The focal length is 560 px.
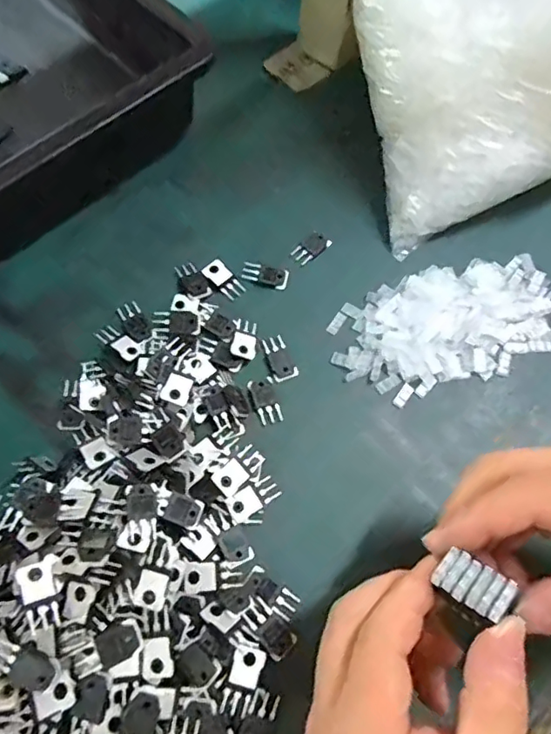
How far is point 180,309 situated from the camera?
367 millimetres

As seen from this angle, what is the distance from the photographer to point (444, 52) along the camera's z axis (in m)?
0.354

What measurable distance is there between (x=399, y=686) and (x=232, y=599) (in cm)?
10.5

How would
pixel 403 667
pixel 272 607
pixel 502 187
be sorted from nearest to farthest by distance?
pixel 403 667
pixel 272 607
pixel 502 187

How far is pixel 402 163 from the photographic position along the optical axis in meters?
0.388

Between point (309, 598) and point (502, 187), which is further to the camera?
point (502, 187)

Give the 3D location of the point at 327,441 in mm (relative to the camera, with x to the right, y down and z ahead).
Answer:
(32, 45, 344)

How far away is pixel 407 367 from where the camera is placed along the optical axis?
0.360 metres

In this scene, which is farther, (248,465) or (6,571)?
(248,465)

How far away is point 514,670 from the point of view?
0.699 ft

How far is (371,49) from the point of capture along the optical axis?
1.277 feet

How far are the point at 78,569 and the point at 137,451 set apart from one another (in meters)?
0.067

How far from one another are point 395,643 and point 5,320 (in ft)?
0.951

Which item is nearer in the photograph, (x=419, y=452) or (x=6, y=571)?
(x=6, y=571)

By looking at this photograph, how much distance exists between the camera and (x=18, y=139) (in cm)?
40.5

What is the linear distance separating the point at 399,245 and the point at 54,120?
271 mm

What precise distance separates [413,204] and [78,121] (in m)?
0.249

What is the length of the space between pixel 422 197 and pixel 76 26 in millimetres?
327

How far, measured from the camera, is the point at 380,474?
0.339m

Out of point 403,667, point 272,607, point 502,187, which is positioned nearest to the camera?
point 403,667

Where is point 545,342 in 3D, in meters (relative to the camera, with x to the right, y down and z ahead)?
(0.182, -0.017, 0.380)

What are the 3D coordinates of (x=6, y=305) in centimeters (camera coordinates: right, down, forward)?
(-17.4, -4.0, 35.7)

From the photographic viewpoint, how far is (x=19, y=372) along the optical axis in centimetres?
34.5
